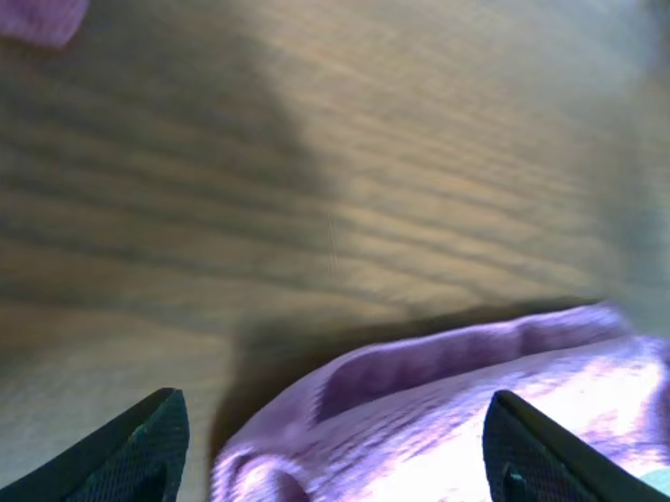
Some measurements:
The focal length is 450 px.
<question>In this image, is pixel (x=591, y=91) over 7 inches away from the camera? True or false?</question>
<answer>True.</answer>
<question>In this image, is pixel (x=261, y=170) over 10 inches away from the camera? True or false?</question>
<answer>False.</answer>
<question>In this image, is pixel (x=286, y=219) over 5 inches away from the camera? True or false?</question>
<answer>True.</answer>
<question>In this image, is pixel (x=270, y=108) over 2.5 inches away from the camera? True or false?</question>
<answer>True.</answer>
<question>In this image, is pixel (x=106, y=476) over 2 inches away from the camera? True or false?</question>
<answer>True.</answer>
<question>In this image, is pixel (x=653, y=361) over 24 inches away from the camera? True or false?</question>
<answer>False.</answer>
